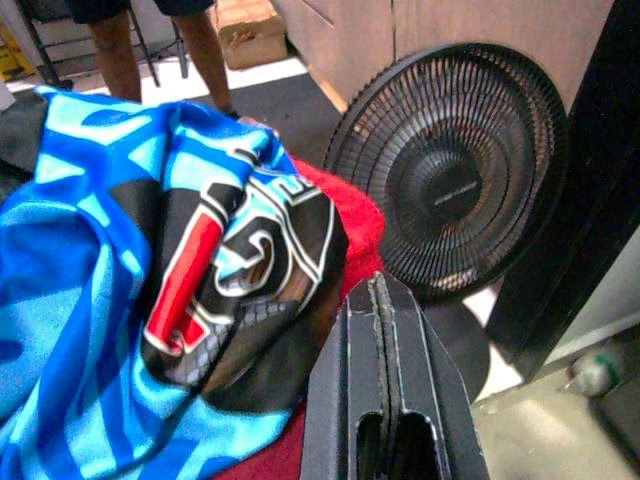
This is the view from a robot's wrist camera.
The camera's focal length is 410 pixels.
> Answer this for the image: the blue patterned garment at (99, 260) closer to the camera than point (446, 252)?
yes
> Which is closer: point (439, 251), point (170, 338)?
point (170, 338)
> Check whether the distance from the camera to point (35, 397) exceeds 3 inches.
yes
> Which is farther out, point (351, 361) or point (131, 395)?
point (131, 395)
